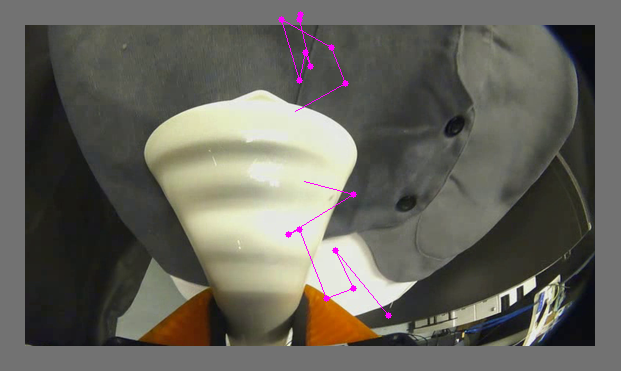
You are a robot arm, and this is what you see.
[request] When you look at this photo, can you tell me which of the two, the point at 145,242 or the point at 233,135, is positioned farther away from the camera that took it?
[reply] the point at 145,242
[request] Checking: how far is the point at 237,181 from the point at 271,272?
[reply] ~5.1 cm
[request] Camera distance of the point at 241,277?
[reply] ~9.9 cm
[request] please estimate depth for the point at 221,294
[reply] ~10.1 cm
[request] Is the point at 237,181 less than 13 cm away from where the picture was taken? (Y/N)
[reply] Y
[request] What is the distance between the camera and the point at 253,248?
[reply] ~10.1 cm
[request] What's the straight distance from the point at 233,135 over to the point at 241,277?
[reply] ~7.4 cm
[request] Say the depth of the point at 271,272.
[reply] ~10.3 cm
